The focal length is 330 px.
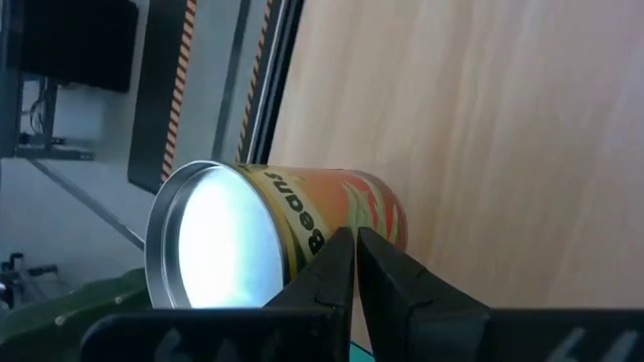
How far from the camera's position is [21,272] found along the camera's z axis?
2758mm

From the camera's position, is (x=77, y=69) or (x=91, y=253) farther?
(x=91, y=253)

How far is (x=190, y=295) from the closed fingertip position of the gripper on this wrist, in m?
0.069

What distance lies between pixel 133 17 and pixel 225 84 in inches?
40.16

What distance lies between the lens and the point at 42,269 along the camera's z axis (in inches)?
109.09

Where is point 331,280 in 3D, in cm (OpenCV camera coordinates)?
(0.1, 2.0, 6.8)

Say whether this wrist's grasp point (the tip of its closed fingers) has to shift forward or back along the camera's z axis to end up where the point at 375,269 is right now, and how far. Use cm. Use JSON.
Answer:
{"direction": "back", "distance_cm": 3.2}

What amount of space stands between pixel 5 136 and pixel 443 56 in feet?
9.052

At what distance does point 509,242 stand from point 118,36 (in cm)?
254.5

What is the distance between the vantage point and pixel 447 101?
157 mm

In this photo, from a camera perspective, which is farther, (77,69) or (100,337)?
(77,69)

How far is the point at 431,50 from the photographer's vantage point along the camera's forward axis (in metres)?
0.162

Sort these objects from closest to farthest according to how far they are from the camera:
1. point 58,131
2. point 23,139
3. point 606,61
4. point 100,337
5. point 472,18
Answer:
point 100,337, point 606,61, point 472,18, point 23,139, point 58,131

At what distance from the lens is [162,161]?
1959 millimetres

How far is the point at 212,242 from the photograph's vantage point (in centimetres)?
11.8

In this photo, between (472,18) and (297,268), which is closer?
(297,268)

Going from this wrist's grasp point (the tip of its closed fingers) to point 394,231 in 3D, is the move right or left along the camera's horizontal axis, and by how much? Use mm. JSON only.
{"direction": "right", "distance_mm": 23}

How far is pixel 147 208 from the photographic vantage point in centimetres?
204.3

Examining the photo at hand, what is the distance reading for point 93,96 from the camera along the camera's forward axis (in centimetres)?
241.1

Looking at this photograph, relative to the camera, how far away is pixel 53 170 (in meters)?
2.801

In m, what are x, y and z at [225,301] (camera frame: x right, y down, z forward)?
(-0.035, 0.041, 0.115)

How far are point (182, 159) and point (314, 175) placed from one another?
190.9 cm

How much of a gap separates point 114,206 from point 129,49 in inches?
41.96

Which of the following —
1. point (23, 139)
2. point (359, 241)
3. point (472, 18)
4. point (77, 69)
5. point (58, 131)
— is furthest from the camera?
point (58, 131)

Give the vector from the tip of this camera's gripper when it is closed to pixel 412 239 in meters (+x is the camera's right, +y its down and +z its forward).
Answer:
(0.034, 0.009, 0.057)

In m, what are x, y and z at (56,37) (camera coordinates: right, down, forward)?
(-1.500, -0.819, 1.805)

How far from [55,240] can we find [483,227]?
3547 mm
